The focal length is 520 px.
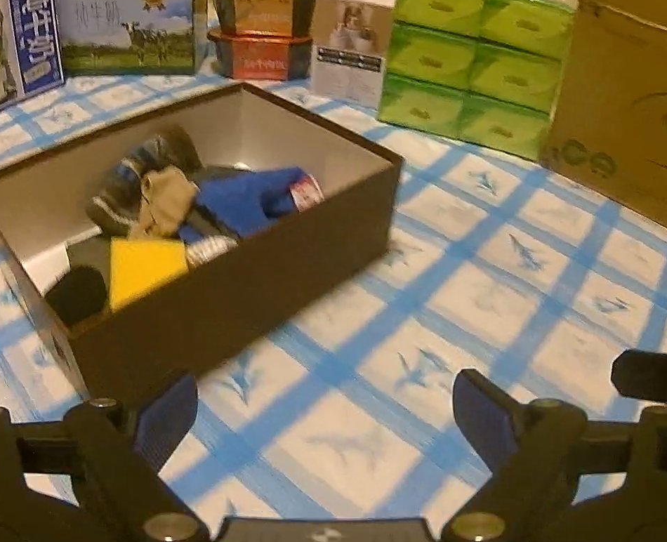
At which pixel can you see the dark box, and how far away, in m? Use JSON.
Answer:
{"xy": [229, 288], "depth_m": 0.385}

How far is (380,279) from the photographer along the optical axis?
0.532 metres

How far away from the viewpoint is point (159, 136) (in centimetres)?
53.4

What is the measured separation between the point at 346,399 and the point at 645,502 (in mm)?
368

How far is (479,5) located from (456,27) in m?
0.049

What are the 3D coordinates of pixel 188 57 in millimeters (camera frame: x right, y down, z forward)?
(-268, -394, 886)

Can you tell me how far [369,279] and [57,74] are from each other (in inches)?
29.01

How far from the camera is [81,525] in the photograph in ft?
0.187

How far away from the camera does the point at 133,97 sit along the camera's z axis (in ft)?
2.697

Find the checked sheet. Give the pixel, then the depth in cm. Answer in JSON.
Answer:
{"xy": [482, 309], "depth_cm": 50.9}

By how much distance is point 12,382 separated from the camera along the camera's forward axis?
38.4cm

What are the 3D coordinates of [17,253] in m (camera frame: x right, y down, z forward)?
(-0.331, -0.015, 0.479)

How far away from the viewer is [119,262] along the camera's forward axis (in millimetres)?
434

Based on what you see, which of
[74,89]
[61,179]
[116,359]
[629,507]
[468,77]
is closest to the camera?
[629,507]

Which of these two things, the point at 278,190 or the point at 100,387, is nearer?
the point at 100,387

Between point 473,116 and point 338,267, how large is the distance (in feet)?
1.333

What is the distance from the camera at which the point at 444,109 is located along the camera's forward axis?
765 millimetres

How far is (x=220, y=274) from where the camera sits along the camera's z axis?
1.212ft

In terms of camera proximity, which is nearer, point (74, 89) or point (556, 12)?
point (556, 12)
